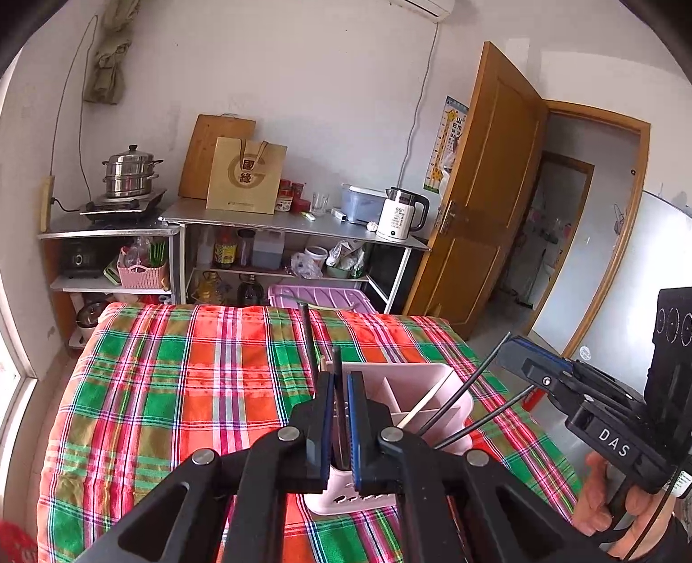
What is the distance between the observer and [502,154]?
126.9 cm

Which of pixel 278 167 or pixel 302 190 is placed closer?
pixel 278 167

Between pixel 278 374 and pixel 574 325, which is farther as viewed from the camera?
pixel 574 325

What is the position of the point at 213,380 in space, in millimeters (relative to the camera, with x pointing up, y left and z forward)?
(-135, 186, 338)

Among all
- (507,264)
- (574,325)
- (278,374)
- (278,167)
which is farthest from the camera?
(507,264)

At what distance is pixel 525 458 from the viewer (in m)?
0.31

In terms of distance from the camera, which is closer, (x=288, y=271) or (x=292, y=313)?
(x=292, y=313)

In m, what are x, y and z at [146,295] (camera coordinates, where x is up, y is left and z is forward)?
(-0.043, 0.945, 1.066)

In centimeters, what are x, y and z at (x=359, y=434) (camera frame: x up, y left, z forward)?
(-4.7, -0.4, 7.6)

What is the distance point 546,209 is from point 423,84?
2.82 m

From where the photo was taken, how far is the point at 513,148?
4.220 feet

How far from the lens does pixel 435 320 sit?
2.235ft

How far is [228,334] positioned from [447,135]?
5.841 feet

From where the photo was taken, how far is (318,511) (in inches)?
8.31

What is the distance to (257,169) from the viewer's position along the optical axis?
1.08m

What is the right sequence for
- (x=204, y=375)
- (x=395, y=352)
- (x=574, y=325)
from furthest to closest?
(x=574, y=325) > (x=395, y=352) > (x=204, y=375)

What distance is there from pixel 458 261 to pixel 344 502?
1479 mm

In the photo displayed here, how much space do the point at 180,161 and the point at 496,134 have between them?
1651 millimetres

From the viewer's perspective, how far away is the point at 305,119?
1.28m

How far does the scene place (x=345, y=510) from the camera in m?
0.22

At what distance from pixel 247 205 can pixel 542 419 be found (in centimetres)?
159.1

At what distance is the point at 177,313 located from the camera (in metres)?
0.44

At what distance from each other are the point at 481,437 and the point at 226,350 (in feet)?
1.41
